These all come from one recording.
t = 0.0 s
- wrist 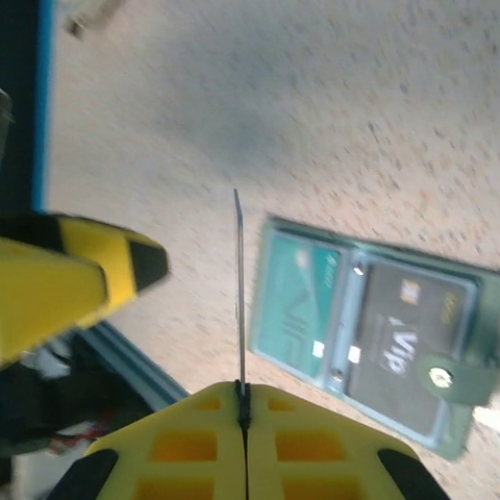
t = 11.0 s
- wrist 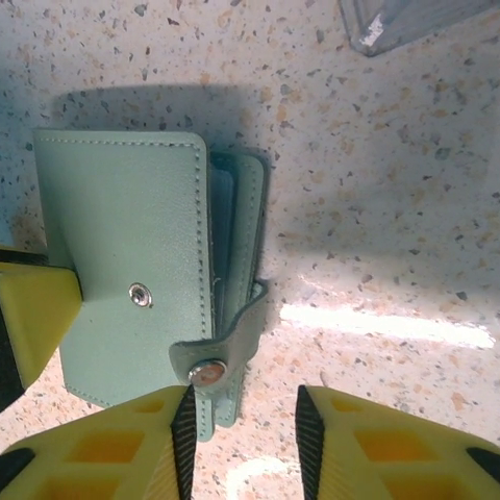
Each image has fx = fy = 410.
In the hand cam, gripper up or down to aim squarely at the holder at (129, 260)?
up
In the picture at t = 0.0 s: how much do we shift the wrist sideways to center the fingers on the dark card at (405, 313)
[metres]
right: 0.09 m
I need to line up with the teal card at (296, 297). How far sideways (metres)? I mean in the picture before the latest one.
right: 0.04 m
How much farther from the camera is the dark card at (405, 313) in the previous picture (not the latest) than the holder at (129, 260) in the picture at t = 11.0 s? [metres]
0.09 m
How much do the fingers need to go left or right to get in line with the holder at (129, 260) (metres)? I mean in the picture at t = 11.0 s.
left: 0.04 m
